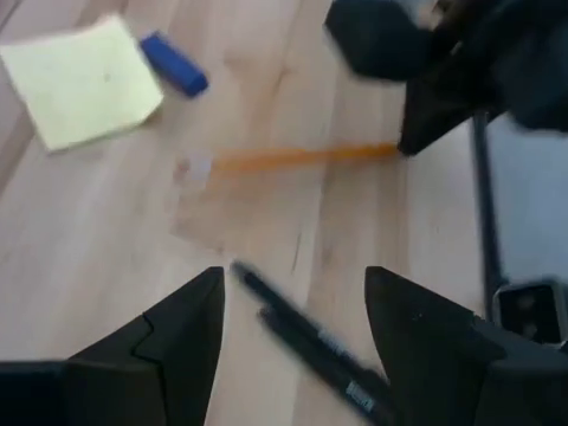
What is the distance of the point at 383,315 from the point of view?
0.094m

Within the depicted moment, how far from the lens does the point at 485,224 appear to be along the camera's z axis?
12.58 inches

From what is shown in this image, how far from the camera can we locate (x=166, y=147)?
235mm

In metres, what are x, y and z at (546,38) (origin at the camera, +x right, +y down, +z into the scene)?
(0.127, -0.085, 0.192)

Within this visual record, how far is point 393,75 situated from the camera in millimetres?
216

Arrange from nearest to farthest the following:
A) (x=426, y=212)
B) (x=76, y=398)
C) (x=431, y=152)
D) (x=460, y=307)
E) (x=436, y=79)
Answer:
(x=76, y=398) → (x=460, y=307) → (x=436, y=79) → (x=426, y=212) → (x=431, y=152)

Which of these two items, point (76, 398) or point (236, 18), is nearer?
point (76, 398)

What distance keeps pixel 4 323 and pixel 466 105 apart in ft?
0.939

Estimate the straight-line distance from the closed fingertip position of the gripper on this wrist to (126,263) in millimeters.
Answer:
127

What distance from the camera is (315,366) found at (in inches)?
8.43

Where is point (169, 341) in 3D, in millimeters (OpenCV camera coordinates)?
(-19, 22, 63)

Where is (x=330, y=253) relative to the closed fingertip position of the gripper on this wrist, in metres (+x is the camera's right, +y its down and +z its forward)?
(0.027, 0.007, 0.143)

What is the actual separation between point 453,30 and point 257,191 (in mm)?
148

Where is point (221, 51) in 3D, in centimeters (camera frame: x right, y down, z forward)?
(-4.6, -12.0, 28.2)

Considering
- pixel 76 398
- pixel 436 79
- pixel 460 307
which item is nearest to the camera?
pixel 76 398

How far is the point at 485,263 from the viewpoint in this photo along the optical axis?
303 mm

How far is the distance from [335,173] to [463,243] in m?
0.116

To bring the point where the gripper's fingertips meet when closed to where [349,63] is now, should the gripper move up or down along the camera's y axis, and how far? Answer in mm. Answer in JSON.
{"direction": "up", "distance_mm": 101}

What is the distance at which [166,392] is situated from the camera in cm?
5.9

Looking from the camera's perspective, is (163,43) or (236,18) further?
(236,18)

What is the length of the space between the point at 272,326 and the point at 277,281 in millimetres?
28

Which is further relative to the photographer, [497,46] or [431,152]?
[431,152]

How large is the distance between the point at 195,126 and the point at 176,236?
0.078 m

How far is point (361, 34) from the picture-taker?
205mm

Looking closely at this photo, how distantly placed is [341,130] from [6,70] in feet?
0.733

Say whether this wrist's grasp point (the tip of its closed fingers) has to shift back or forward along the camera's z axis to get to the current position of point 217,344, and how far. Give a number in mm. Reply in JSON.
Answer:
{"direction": "back", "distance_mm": 18}

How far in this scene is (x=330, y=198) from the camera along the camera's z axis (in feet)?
0.885
